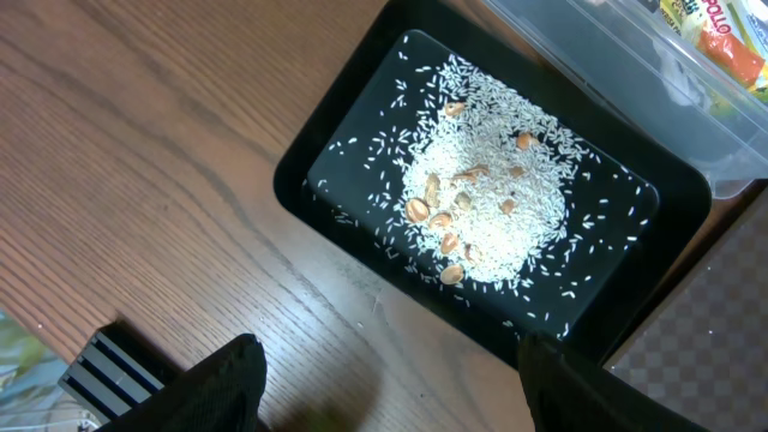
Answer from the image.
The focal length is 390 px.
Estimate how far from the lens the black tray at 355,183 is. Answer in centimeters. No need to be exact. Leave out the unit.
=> 32
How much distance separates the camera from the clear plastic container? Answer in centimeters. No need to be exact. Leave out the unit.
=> 27
